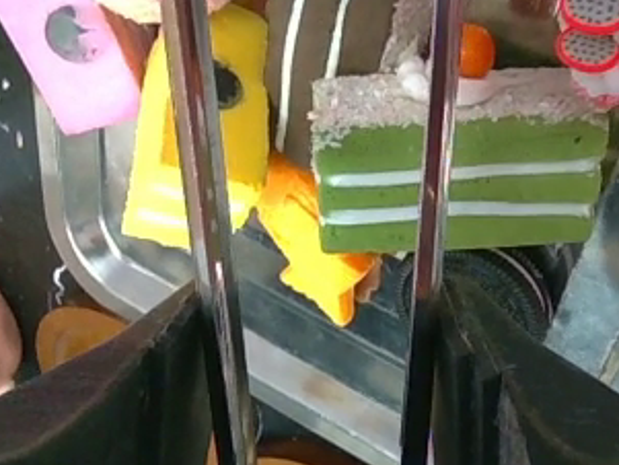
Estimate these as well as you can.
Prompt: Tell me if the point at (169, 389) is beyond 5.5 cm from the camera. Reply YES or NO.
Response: YES

